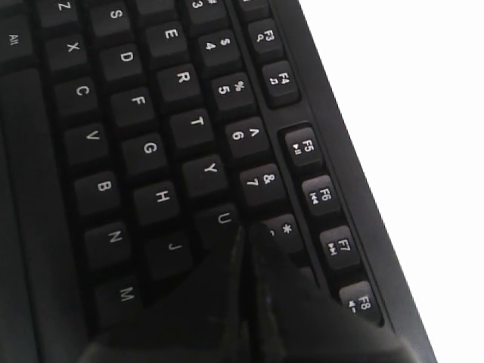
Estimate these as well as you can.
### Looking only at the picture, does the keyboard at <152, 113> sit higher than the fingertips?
yes

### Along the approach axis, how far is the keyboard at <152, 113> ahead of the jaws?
40 mm

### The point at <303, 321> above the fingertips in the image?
no

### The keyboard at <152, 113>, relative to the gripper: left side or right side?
left

